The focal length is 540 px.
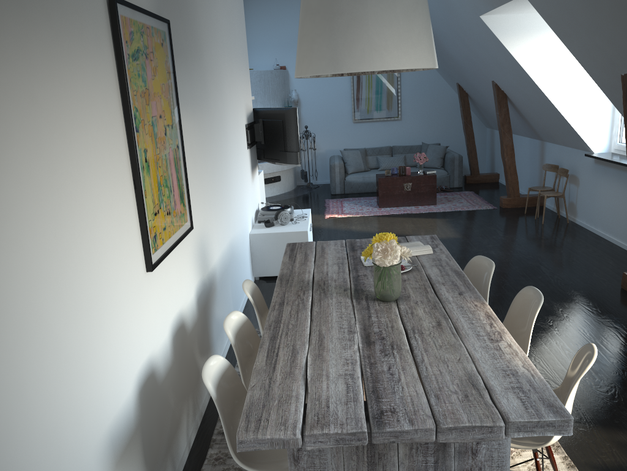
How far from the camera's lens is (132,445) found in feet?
7.33

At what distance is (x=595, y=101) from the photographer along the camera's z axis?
639 cm

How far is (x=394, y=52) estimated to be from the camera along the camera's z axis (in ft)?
7.67

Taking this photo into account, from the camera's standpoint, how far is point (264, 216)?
6.00 metres

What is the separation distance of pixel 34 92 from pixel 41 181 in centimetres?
26

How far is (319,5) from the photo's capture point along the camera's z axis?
7.82 feet

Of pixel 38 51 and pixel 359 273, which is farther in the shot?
pixel 359 273

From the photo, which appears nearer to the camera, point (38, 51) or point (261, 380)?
point (38, 51)

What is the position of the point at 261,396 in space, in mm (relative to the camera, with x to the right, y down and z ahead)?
(-196, 608, 2053)

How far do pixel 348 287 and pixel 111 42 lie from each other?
175 cm

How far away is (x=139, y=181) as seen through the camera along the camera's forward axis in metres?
2.40

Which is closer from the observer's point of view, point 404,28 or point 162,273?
point 404,28

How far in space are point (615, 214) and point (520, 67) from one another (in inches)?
79.4

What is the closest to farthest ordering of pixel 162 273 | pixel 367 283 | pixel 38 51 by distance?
pixel 38 51 → pixel 162 273 → pixel 367 283

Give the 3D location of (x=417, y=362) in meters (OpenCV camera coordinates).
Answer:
(0.43, 0.52, 2.24)

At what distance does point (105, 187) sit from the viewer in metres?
2.10

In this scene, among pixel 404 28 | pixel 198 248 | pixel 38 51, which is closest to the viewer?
pixel 38 51

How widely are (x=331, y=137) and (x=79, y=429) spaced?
9729 mm

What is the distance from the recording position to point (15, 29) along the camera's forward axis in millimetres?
1546

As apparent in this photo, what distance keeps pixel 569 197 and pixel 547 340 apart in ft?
12.9

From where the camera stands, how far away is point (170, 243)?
2.82m

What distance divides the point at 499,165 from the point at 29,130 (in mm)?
9766

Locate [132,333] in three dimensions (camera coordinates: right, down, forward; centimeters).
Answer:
(-77, 42, 230)
